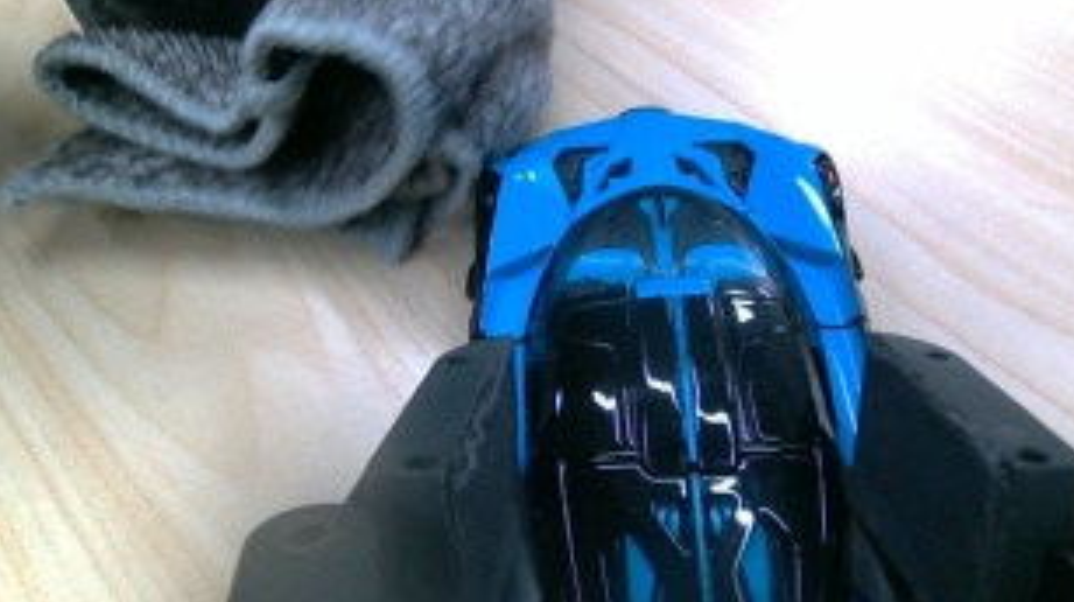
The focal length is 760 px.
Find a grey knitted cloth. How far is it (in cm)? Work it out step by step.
Pixel: (320, 124)
Edges: (50, 96), (547, 96)
Apparent size = 547 − 50 = 497 px
Actual size ≈ 9.8 cm
Depth = focal length × actual size / apparent size = 760 × 9.8 / 497 = 15.0 cm
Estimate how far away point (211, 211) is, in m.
0.15
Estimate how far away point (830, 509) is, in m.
0.08
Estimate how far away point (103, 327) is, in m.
0.15
